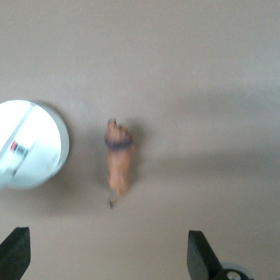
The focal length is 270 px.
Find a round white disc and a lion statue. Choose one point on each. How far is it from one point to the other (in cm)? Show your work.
Round white disc: pixel (24, 144), depth: about 36.6 cm
Lion statue: pixel (119, 156), depth: about 32.3 cm
Difference across the image: about 13.2 cm
Depth difference = 36.6 - 32.3 = 4.3 cm
Total distance = sqrt(difference across the image^2 + depth difference^2) = sqrt(13.2^2 + 4.3^2) = 13.9 cm
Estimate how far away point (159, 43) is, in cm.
35.9
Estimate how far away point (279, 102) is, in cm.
35.5
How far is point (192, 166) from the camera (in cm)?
37.7
